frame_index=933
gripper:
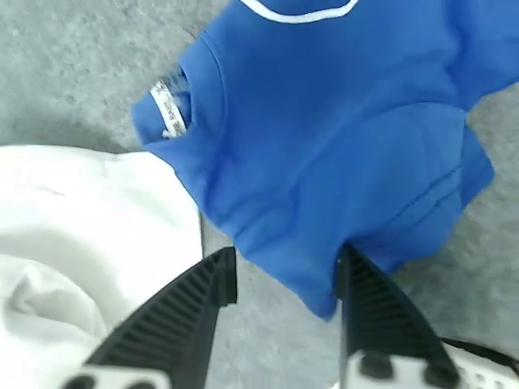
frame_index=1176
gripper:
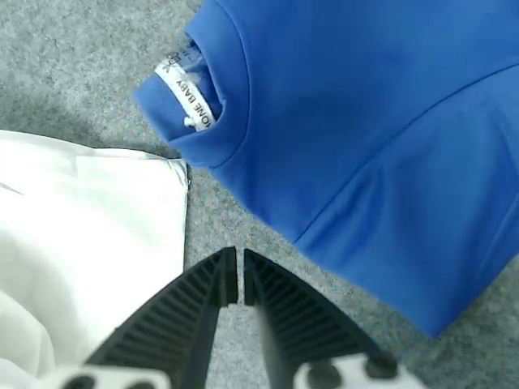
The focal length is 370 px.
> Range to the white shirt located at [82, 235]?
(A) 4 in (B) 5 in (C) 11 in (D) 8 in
D
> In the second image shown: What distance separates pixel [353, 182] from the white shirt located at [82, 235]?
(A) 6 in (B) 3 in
A
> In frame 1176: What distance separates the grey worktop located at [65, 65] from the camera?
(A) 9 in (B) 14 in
A
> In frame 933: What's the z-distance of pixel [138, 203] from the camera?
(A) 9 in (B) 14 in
A
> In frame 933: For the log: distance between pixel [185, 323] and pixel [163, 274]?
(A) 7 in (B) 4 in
A
